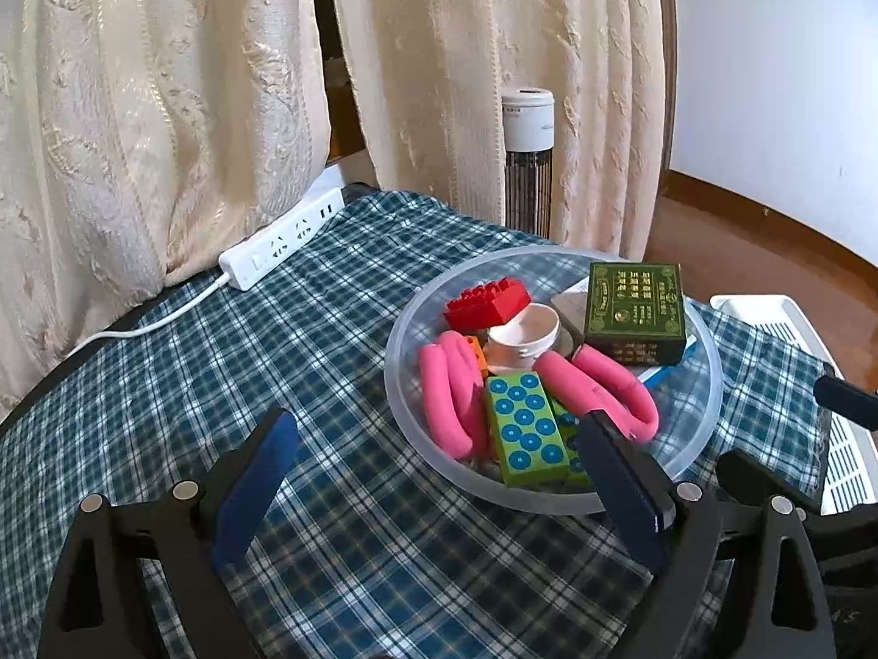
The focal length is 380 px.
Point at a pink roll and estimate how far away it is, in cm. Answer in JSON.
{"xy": [446, 431], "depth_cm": 18.1}
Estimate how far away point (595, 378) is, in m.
0.205
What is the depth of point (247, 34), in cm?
26.3
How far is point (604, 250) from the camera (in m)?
1.259
